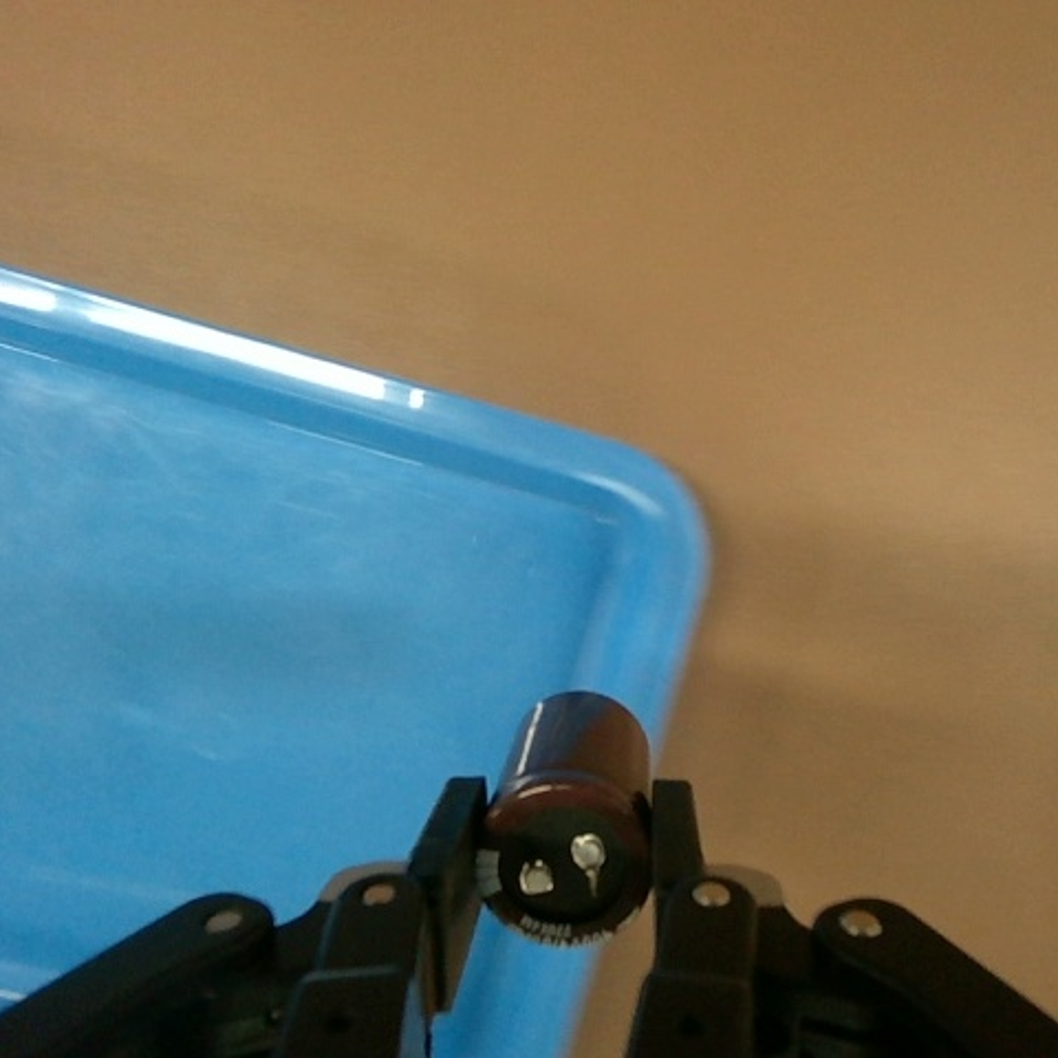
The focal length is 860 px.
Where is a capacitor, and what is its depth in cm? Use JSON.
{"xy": [565, 847], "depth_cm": 13.8}
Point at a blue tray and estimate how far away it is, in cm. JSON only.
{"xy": [243, 589], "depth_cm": 28.6}
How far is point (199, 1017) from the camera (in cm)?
10.2
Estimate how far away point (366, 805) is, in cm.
29.6
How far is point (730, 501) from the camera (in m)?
0.297
